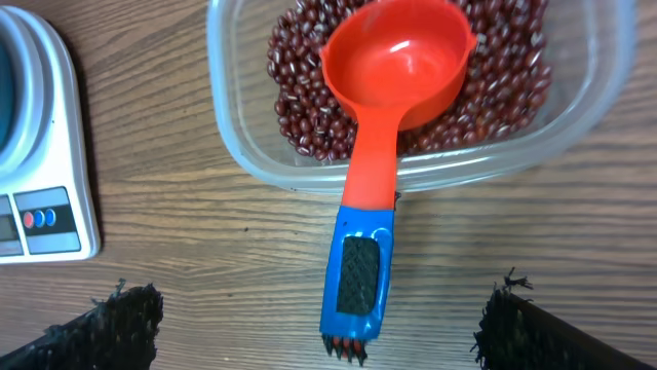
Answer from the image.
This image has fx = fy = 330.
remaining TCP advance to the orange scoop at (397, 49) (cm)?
11
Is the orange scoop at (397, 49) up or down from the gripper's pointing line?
up
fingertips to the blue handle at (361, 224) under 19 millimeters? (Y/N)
N
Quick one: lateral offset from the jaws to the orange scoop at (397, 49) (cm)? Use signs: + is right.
4
